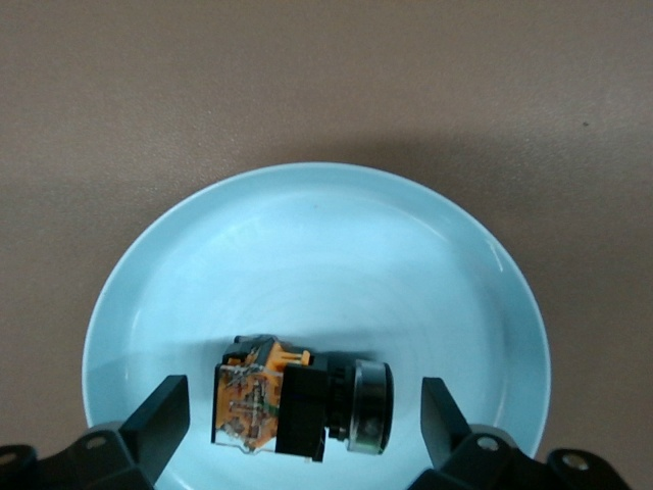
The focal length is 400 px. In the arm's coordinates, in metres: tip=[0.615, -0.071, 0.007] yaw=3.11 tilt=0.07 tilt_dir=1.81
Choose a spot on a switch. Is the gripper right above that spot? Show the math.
Switch: at (302, 408)
Spot straight below the gripper: (304, 399)
Error right in the image ≈ 0.001 m
Error up in the image ≈ 0.007 m, ignoring height (the point only appears below the landing spot because of the viewpoint)
Image right, in the arm's axes = (cos(yaw), sin(yaw)) = (cos(3.11), sin(3.11)) = (-1.000, 0.032)
Image up, in the arm's axes = (-sin(yaw), cos(yaw)) = (-0.032, -1.000)
Move = error right × image right + error up × image up = 0.001 × (-1.000, 0.032) + 0.007 × (-0.032, -1.000) = (-0.001, -0.007) m
Goal = tip + move = (0.615, -0.071) + (-0.001, -0.007) = (0.614, -0.078) m
Distance to move = √((-0.001)² + (-0.007)²) = 0.007 m
Lined up (within 0.02 m)? 0.007 < 0.02, so yes
